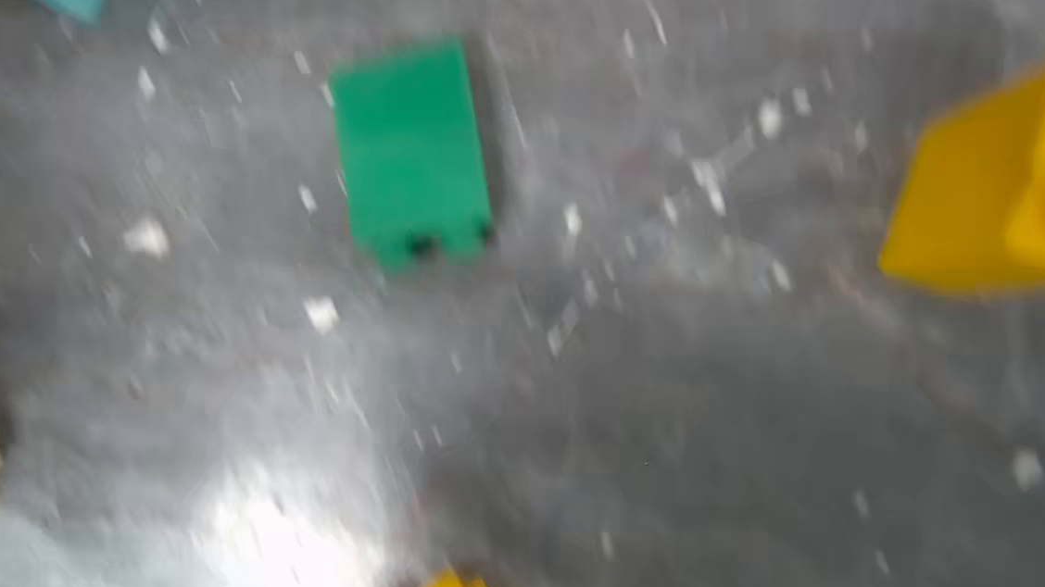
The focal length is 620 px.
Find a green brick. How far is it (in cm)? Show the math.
Position in the image: (407, 119)
Edge pixels: (342, 167), (480, 145)
Apparent size = √((480 − 342)² + (167 − 145)²) = 140 px
Real size ≈ 3.1 cm
Distance from the camera = focal length × real size / apparent size = 620 × 3.1 / 140 = 13.7 cm
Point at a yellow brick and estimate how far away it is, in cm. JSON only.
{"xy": [1030, 169], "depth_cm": 10.2}
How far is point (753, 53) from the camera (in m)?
0.142
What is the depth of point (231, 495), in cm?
15.7
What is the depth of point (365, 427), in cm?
15.2
